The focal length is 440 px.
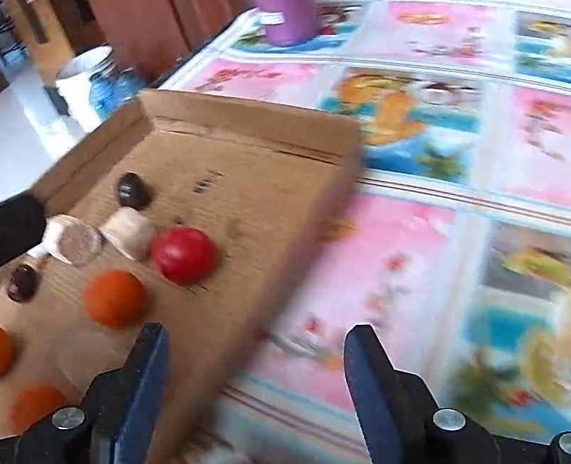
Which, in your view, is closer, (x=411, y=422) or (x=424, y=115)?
(x=411, y=422)

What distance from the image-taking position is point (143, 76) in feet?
5.329

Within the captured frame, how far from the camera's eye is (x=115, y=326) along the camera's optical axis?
0.214m

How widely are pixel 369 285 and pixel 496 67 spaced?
0.245m

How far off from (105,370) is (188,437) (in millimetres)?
60

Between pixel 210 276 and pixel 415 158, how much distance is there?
14.8 centimetres

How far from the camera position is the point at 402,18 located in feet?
1.370

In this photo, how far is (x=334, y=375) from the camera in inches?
7.49

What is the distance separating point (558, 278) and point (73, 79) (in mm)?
1878

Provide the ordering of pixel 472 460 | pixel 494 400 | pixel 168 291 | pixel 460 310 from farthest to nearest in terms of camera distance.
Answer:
1. pixel 168 291
2. pixel 460 310
3. pixel 494 400
4. pixel 472 460

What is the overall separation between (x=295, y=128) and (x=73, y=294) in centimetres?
17.5

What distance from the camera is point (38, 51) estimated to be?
6.196ft

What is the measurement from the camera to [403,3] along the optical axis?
432 millimetres

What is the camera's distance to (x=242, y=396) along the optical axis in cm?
19.1

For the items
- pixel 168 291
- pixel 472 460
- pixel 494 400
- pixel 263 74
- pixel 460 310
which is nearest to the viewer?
pixel 472 460

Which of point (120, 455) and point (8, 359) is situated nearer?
point (120, 455)

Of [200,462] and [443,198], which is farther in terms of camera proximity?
[443,198]

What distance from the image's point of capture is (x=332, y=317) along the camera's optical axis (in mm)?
211

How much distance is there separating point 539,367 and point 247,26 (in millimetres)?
449

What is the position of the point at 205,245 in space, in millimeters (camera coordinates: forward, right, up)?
(227, -42, -7)

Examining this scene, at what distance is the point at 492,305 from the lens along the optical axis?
0.194 metres

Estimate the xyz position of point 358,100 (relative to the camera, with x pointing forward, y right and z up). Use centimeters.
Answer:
(32.9, 5.8, 10.2)

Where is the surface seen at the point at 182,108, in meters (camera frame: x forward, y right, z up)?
(0.324, -0.079, 0.096)
